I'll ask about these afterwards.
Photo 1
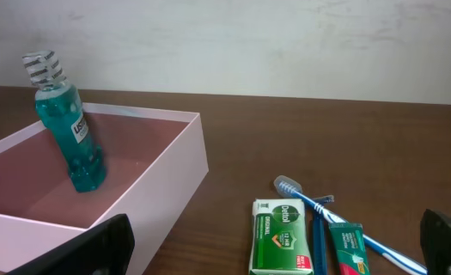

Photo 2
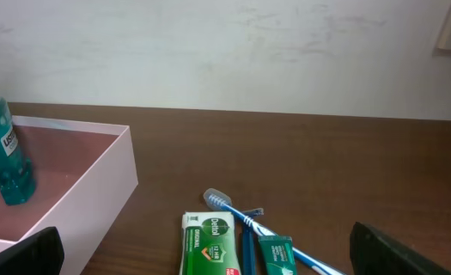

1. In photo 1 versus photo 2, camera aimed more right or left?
left
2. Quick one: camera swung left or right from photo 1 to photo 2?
right
